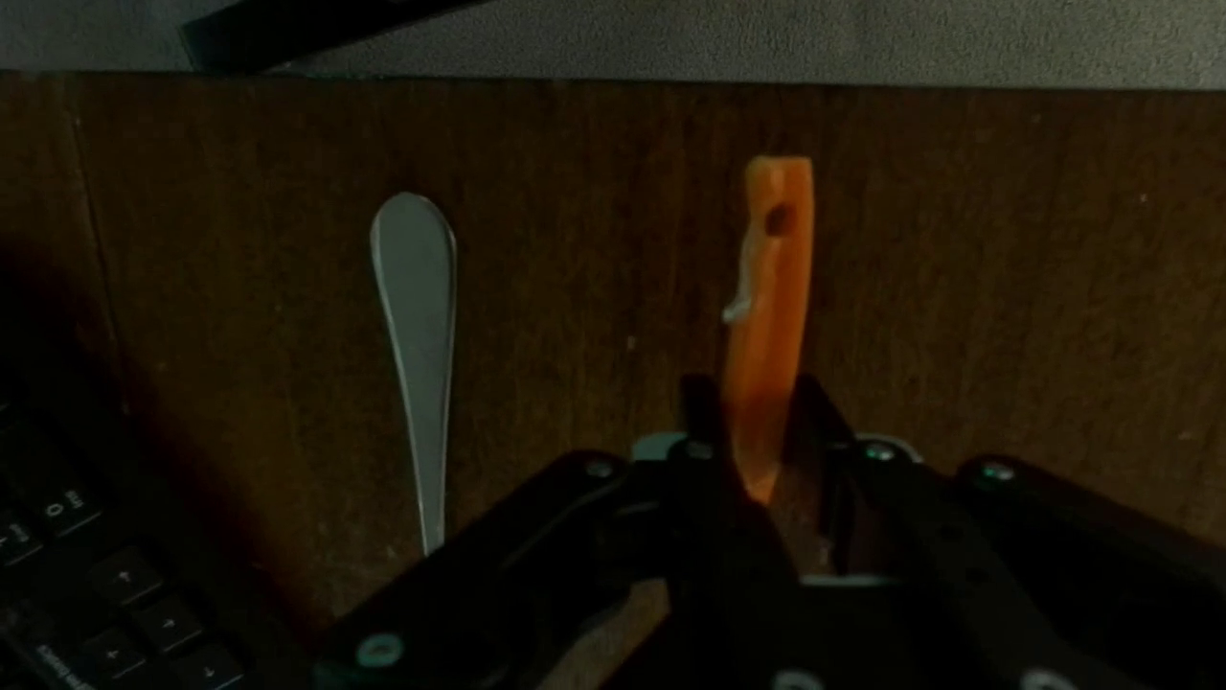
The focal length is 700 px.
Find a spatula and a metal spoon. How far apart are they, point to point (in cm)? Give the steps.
Spatula: pixel (779, 277), depth ≈ 15.2 cm
Metal spoon: pixel (421, 307), depth ≈ 19.8 cm
Difference in the image plane ≈ 9.0 cm
Depth difference = 19.8 - 15.2 = 4.6 cm
Distance = sqrt(difference in the image plane^2 + depth difference^2) = sqrt(9.0^2 + 4.6^2) = 10.1 cm
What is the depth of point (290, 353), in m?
0.204
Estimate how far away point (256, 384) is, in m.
0.207
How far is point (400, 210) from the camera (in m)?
0.190
